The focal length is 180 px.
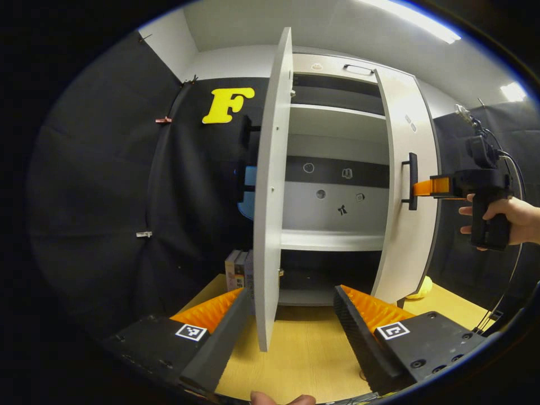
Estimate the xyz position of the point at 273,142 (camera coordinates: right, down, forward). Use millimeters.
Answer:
(2, -85, 213)

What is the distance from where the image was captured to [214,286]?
2.435 ft

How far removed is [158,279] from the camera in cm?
79.5

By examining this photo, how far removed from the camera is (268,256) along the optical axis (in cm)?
23.1

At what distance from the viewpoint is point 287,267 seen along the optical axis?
69.3cm

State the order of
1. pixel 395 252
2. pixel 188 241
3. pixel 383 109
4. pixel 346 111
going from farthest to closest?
pixel 188 241 → pixel 383 109 → pixel 346 111 → pixel 395 252

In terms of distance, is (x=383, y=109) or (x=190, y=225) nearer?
(x=383, y=109)

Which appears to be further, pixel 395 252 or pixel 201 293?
pixel 201 293

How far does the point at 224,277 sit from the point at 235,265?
0.415m

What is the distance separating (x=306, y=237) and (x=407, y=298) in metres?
0.570

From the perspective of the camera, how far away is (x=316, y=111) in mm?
490

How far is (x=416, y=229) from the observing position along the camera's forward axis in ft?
1.042

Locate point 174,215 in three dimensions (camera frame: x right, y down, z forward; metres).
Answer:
(-0.513, 0.076, 0.860)

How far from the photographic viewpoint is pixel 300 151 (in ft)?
2.359

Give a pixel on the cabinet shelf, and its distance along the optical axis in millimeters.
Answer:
[332,240], 512 millimeters

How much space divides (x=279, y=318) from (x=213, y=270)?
1.699 ft

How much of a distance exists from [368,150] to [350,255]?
533 mm

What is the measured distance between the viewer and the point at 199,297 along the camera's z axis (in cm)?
60.5
